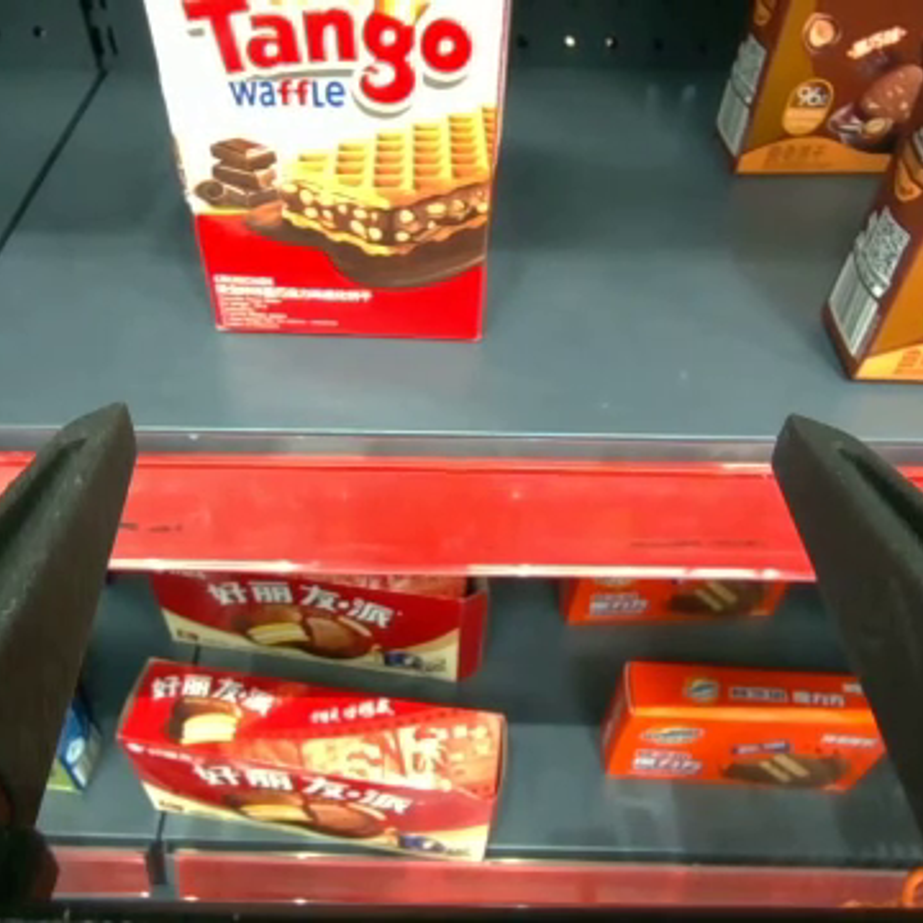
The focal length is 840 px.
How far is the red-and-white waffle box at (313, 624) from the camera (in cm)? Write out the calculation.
Real size ≈ 26.6 cm
Opposite edges: (166, 621), (482, 628)
Size in pixels = √((482 − 166)² + (628 − 621)²) = 316 px
Distance from the camera = focal length × real size ÷ size in pixels = 840 × 26.6 ÷ 316 = 70.7 cm
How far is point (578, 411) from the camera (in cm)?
30.8
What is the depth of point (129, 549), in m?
0.31
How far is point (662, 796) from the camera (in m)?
0.64
